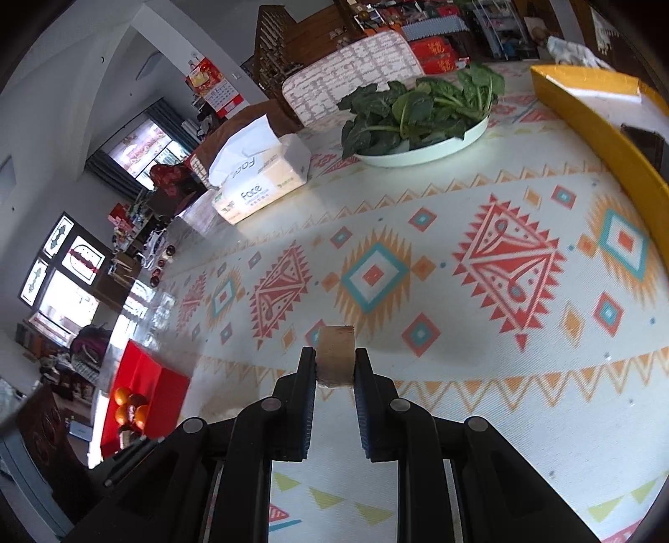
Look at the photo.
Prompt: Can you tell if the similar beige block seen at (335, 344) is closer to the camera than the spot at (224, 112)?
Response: Yes

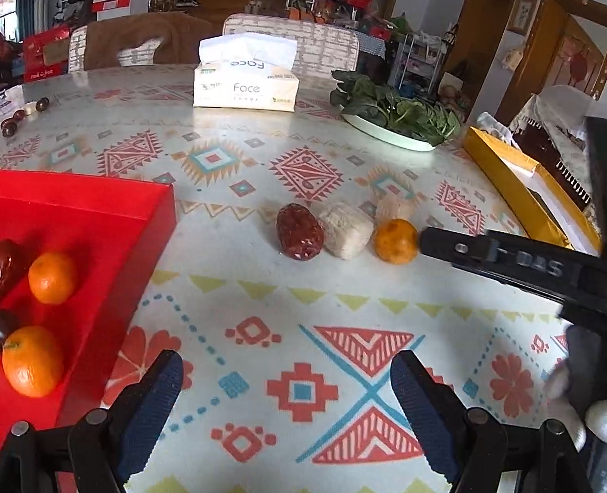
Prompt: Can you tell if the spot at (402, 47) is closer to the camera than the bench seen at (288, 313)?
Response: No

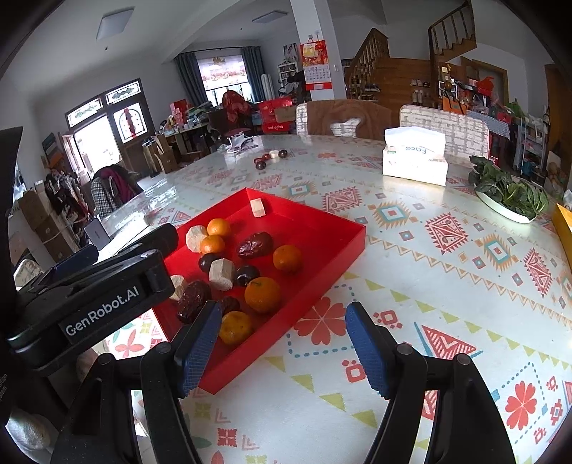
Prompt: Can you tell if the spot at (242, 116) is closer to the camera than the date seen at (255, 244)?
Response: No

